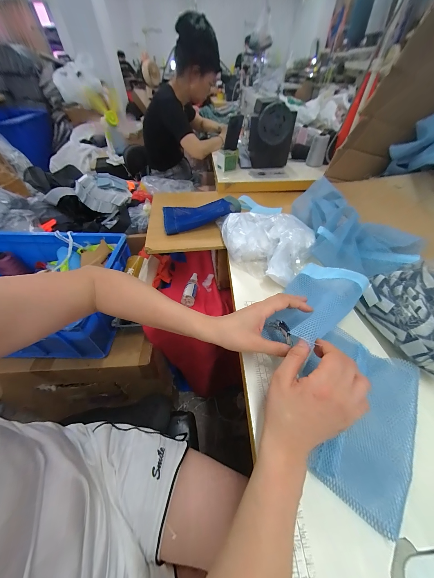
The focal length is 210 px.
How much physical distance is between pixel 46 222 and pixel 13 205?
0.100m

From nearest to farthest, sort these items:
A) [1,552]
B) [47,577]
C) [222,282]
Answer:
1. [1,552]
2. [47,577]
3. [222,282]

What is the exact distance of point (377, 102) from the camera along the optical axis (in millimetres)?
482

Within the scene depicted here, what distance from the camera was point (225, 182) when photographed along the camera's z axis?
0.801m

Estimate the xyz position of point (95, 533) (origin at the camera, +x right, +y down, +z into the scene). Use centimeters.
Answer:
(-16.6, 33.4, 28.2)

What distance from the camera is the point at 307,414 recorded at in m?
0.219

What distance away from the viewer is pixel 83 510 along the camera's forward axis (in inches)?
10.47

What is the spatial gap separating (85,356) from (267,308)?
0.510 meters

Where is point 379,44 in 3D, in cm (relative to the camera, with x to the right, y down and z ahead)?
(49.2, -74.1, 62.6)

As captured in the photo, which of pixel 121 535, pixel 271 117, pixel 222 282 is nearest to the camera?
pixel 121 535

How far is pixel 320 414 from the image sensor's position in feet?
0.716

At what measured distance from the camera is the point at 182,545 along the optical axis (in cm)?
29.9

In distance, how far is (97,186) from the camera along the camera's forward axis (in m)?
0.781

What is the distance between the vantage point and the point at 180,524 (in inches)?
11.86

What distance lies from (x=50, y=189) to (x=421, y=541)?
1.232 meters

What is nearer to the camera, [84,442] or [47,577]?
[47,577]

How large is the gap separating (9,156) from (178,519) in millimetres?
2296

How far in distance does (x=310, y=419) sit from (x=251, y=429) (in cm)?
9.8

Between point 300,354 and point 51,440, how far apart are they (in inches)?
15.61

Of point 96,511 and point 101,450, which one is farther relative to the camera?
point 101,450

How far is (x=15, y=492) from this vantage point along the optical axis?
0.667ft

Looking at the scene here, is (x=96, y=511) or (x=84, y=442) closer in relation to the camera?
(x=96, y=511)

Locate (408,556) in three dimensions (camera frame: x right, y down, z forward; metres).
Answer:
(0.188, 0.263, 0.203)
